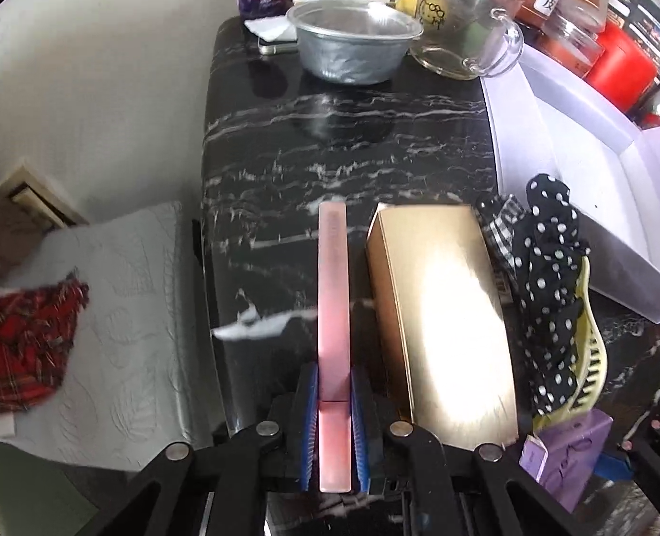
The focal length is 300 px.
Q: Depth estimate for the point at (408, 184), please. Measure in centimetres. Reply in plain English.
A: The distance from the camera to the point at (408, 184) is 16.3 centimetres.
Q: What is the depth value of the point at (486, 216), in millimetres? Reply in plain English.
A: The camera sees the point at (486, 216) at a depth of 107 millimetres.
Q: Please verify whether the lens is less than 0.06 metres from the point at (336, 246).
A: no
